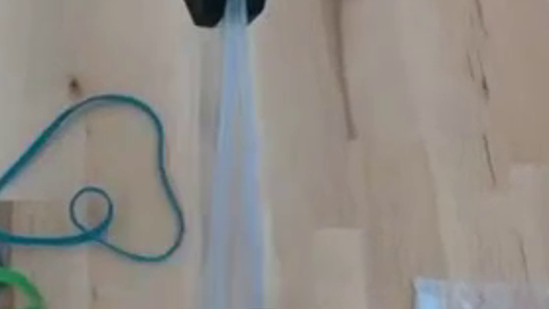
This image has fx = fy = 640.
(1) From the camera, how far is the point at x=109, y=146?
(A) 0.301 meters
(B) 0.587 meters
Solution: (A)
(2) Could you estimate how far the point at x=396, y=176 is from the camera?
(A) 0.335 meters
(B) 0.179 meters
(C) 0.625 meters
Solution: (A)
(3) Looking at this photo, what's the depth of the point at x=524, y=156?
(A) 0.359 meters
(B) 0.189 meters
(C) 0.681 meters
(D) 0.099 meters
Solution: (A)
